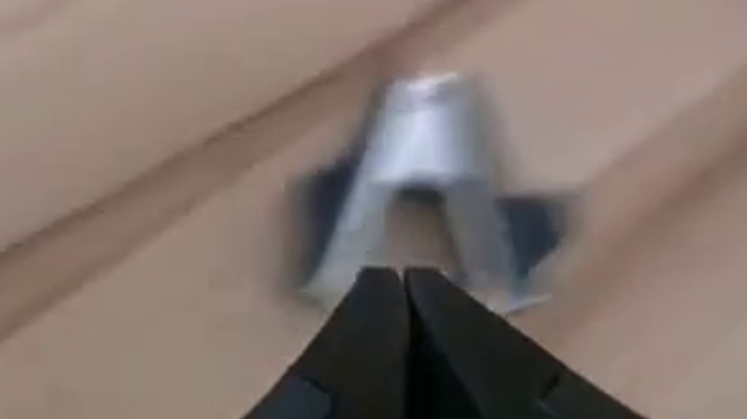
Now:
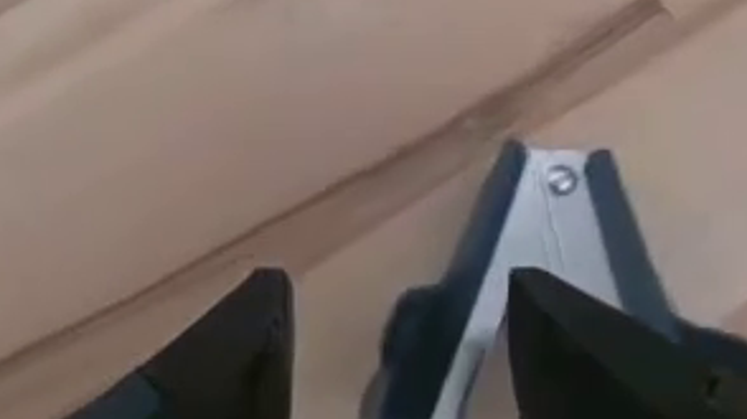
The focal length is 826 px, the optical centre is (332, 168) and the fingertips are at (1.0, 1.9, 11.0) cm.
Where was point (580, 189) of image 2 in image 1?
[452, 98]
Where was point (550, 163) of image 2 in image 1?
[423, 83]
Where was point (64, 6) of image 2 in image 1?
out of view
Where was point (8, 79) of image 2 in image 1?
out of view
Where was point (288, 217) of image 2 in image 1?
[222, 136]
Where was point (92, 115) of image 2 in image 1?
[57, 67]
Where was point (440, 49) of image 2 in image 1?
[334, 9]
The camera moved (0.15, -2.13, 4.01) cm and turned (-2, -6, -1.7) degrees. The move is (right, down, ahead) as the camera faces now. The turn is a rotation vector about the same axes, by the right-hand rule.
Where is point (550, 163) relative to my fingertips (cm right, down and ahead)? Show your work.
Match in image 1: (423, 83)
Lens distortion: small
With the camera's turn undone = (423, 83) rotated by (2, 6, 1.7) degrees = (515, 56)
Parallax in y = 56 - 163 = -107 px
Pixels from centre = 56 - 168 = -112 px
Depth = (focal length × move down - pixels from centre × move ahead) / parallax = (826 × (-2.13) - (-112) × 4.01) / (-107) = (-1759.38 - (-449.12)) / (-107) = -1310.26 / (-107) = 12.2 cm
Right of the camera = (x - centre x) × depth / focal length = (550 - 332) × 12.2 / 826 = 3.2 cm
Down from the camera = (y - centre y) × depth / focal length = (163 - 168) × 12.2 / 826 = -0.1 cm
From the fingertips = (right, down, depth) - fingertips = (3.2, -0.1, 12.2) - (1.0, 1.9, 11.0) = (2.2, -2.0, 1.2) cm
Would the fingertips close on that exact spot? no
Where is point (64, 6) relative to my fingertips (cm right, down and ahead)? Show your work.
Match in image 1: out of view, so can't triangulate
Estimated depth ≈ 14.9 cm
Right of the camera = (x - centre x) × depth / focal length = (64 - 332) × 14.9 / 826 = -4.8 cm
Down from the camera = (y - centre y) × depth / focal length = (6 - 168) × 14.9 / 826 = -2.9 cm
From the fingertips = (right, down, depth) - fingertips = (-4.8, -2.9, 14.9) - (1.0, 1.9, 11.0) = (-5.8, -4.8, 3.9) cm
Would the fingertips close on that exact spot? no
